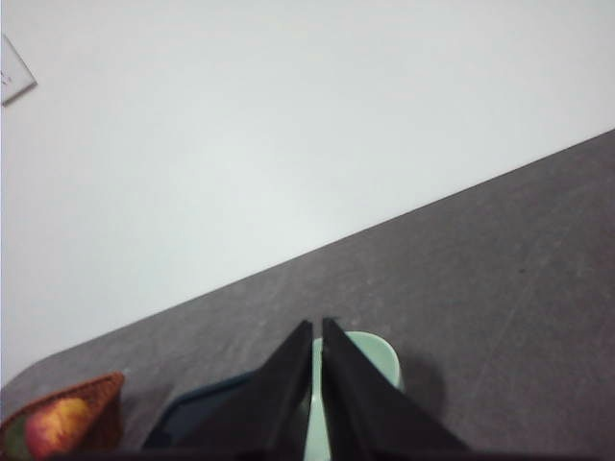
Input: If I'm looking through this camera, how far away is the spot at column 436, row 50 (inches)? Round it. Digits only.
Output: 25
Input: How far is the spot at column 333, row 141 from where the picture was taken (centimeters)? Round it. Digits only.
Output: 71
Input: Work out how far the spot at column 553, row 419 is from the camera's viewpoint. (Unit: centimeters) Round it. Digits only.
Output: 29
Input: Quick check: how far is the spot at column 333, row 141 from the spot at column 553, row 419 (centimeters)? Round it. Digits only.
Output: 52
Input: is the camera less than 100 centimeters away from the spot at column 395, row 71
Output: Yep.
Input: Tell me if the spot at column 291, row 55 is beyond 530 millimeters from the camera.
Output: Yep.
